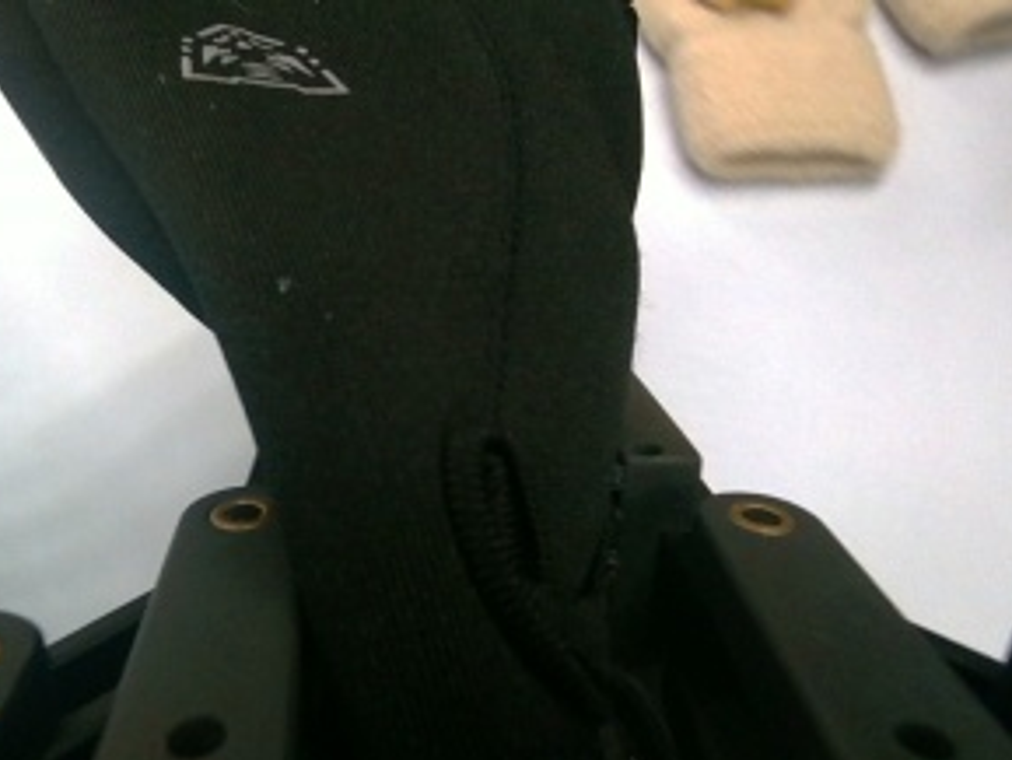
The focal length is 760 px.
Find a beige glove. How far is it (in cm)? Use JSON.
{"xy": [782, 106], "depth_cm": 24.8}
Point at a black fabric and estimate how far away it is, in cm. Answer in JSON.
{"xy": [439, 485], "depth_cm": 6.7}
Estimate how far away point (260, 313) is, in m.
0.071
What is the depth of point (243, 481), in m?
0.216
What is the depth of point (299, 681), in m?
0.060
